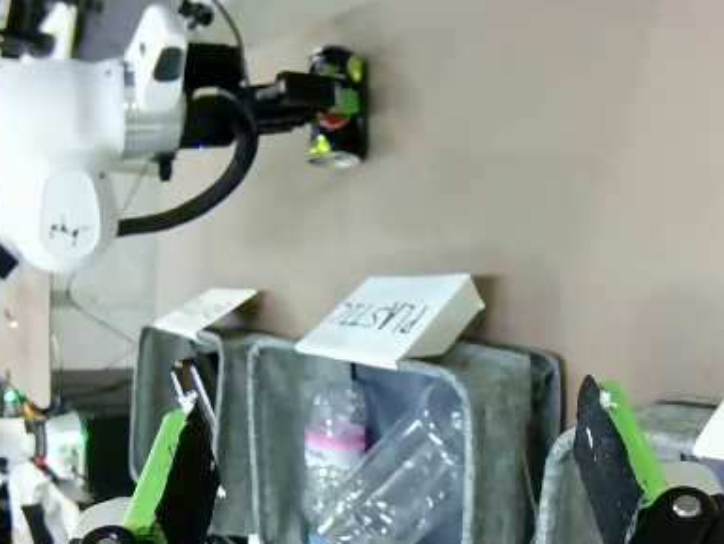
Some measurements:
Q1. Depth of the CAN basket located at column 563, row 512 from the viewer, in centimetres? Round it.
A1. It's 37 centimetres away.

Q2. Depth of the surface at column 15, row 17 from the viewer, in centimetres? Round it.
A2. It's 423 centimetres away.

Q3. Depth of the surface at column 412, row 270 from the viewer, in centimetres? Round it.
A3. It's 61 centimetres away.

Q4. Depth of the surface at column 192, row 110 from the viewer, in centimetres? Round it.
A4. It's 56 centimetres away.

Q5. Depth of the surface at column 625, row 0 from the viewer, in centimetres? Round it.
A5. It's 44 centimetres away.

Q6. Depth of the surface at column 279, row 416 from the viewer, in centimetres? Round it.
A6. It's 65 centimetres away.

